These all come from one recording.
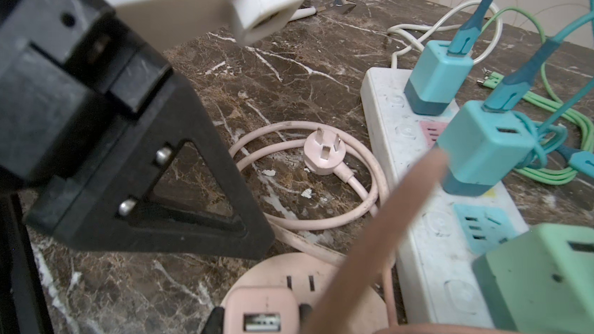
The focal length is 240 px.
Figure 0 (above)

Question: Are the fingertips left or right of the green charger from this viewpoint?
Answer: left

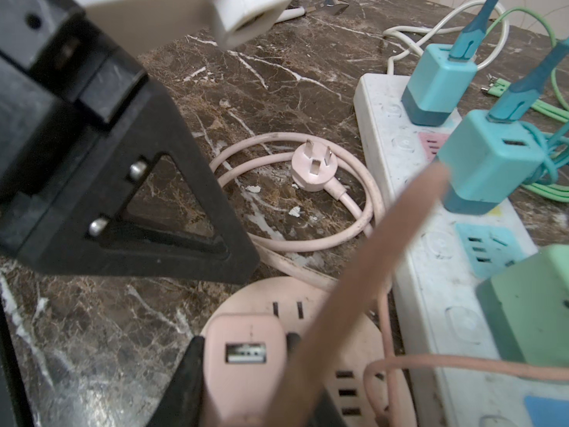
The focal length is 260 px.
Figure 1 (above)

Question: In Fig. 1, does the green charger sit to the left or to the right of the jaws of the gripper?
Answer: right

